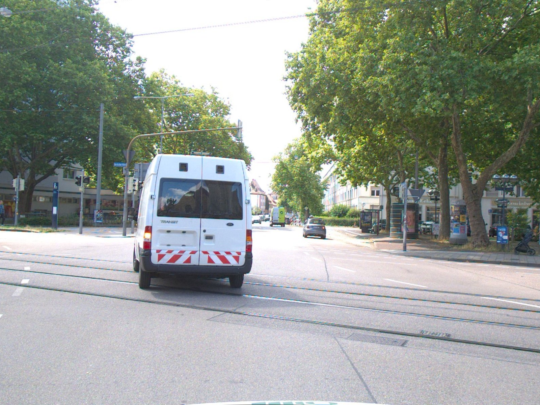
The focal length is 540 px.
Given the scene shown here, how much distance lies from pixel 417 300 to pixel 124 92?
146 ft

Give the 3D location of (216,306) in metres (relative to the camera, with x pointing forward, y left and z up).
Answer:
(8.27, 0.81, -1.51)

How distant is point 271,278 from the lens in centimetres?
1193

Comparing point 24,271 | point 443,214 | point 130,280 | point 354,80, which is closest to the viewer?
point 130,280

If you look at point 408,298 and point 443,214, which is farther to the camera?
point 443,214

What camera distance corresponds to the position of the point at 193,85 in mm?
78559

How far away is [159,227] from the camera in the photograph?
29.4 feet

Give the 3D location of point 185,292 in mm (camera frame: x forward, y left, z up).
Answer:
(9447, 1459, -1482)

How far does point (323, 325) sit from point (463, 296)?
410 cm

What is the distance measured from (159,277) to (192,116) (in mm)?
60407

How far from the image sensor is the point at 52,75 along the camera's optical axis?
4168cm

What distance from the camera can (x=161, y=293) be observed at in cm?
911

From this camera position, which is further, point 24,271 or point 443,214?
point 443,214

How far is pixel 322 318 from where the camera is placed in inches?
298

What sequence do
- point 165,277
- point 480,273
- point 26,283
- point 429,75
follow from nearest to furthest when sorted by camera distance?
point 165,277, point 26,283, point 480,273, point 429,75

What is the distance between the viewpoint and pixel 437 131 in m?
36.5

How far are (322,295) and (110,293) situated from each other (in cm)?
365

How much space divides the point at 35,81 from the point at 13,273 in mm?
35855

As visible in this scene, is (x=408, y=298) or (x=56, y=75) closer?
(x=408, y=298)

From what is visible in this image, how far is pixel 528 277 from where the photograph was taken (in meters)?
14.7

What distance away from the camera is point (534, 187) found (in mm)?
40699

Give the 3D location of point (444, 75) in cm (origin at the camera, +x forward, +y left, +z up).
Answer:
(2394, -768, 533)

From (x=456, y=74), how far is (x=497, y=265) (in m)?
8.88
